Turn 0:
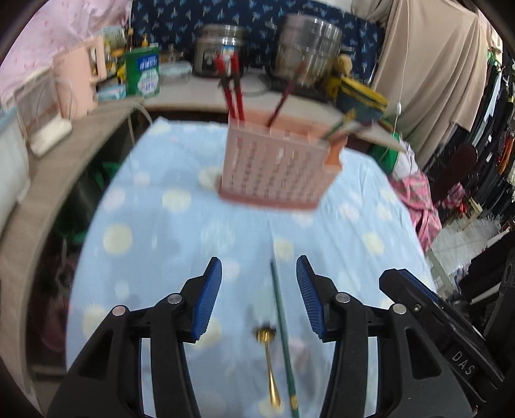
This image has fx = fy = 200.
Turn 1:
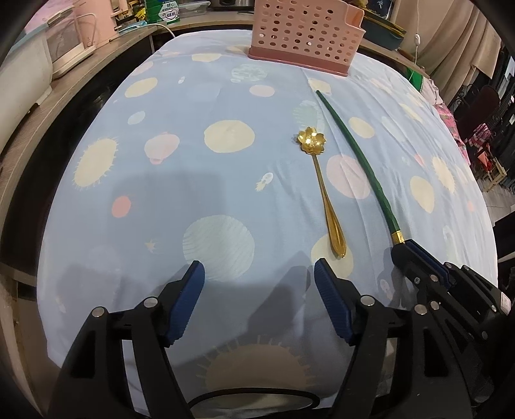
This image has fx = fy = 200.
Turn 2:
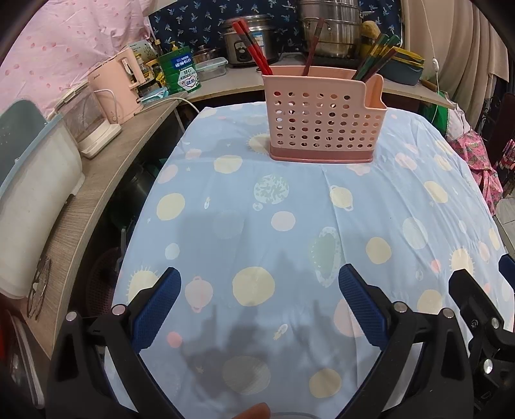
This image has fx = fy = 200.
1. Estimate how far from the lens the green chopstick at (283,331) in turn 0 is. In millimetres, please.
218 mm
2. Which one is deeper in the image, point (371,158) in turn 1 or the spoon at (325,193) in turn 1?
point (371,158) in turn 1
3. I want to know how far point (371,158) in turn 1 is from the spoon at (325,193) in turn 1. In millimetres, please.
81 mm
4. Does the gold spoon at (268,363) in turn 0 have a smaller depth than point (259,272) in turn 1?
no
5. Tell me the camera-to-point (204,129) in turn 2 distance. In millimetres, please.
424 mm
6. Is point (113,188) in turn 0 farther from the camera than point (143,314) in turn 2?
yes
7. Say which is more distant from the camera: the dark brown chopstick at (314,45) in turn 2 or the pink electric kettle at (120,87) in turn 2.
the pink electric kettle
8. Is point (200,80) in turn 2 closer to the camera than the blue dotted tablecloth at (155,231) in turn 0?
no
